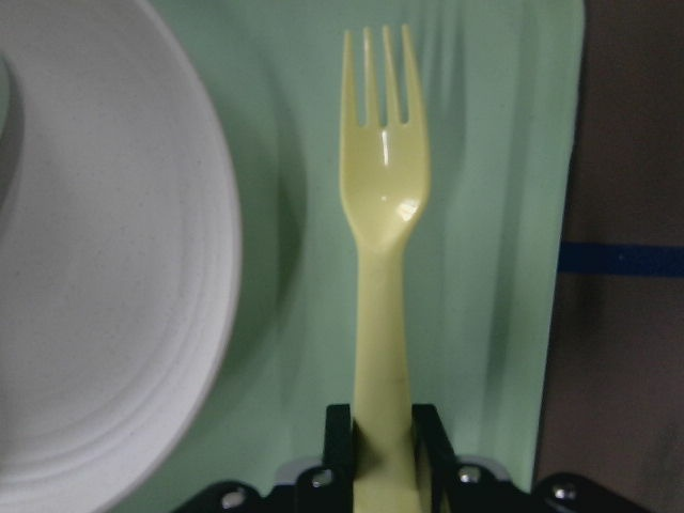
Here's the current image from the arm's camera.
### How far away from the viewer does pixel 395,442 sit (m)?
0.14 m, roughly.

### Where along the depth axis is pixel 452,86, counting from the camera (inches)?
6 in from the camera.

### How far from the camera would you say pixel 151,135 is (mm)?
It's roughly 162 mm from the lens.

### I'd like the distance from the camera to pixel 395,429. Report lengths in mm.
Estimated at 138 mm.

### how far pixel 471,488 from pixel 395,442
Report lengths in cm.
3 cm or so.

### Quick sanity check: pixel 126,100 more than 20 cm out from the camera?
Nope.

